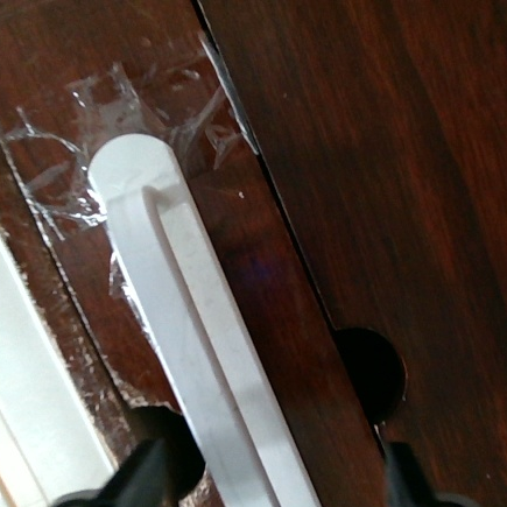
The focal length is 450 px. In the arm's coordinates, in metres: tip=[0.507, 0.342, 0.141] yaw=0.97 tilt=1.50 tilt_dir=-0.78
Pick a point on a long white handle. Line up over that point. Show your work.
Long white handle: pixel (208, 373)
Where the gripper would land: (274, 428)
Error right in the image ~ -0.028 m
Error up in the image ~ 0.020 m
Image right, in the arm's axes = (cos(yaw), sin(yaw)) = (cos(0.97), sin(0.97)) = (0.565, 0.825)
Image up, in the arm's axes = (-sin(yaw), cos(yaw)) = (-0.825, 0.565)
Move = error right * image right + error up * image up = -0.028 * (0.565, 0.825) + 0.020 * (-0.825, 0.565) = (-0.032, -0.012) m
New position = tip + move = (0.507, 0.342) + (-0.032, -0.012) = (0.475, 0.330) m
Length of the move = sqrt((-0.032)**2 + (-0.012)**2) = 0.034 m
Lined up already (within 0.02 m)? 0.034 >= 0.02, so no
